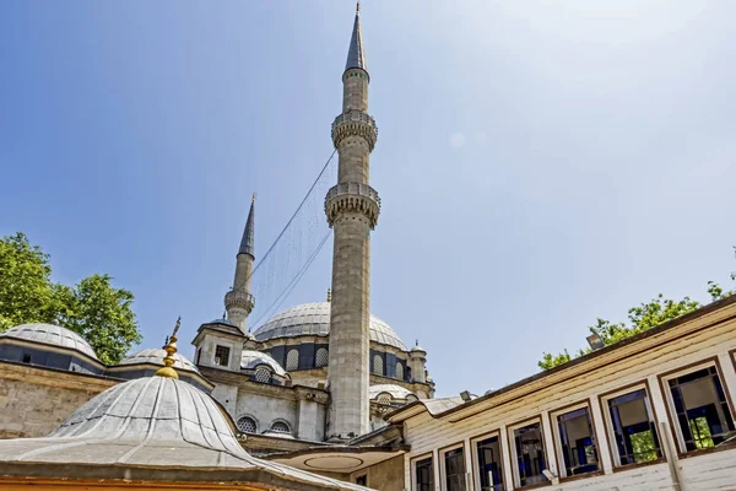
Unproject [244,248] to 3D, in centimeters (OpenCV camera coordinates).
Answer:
(-867, 22, 3806)

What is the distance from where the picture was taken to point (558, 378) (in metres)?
11.0

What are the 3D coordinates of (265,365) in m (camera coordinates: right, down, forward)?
(-5.07, 5.92, 26.81)

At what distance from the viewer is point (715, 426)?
8703 mm

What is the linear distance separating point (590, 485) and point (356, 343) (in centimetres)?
1482

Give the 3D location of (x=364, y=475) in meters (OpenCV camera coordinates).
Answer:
(-0.09, 6.79, 15.98)

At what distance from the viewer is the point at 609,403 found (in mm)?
10211

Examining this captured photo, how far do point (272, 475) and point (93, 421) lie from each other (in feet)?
7.01

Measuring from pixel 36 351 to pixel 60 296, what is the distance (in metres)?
9.92

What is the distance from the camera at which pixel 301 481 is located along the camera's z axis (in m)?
3.95

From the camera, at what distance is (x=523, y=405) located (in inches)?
464

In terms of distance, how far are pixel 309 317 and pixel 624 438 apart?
27146mm

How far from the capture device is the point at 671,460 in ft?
28.9

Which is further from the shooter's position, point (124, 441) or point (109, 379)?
point (109, 379)

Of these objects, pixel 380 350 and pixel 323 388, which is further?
pixel 380 350

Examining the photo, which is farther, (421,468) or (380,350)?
(380,350)

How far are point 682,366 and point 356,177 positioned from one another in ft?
66.8

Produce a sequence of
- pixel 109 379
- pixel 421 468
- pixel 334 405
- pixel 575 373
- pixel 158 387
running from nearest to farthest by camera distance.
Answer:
pixel 158 387 < pixel 575 373 < pixel 421 468 < pixel 109 379 < pixel 334 405

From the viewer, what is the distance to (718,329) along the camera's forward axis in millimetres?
8719

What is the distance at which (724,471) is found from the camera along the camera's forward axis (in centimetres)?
813

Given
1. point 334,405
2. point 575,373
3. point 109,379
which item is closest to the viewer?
point 575,373

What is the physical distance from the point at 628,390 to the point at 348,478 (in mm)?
9559

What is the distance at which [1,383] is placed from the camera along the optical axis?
1597 cm
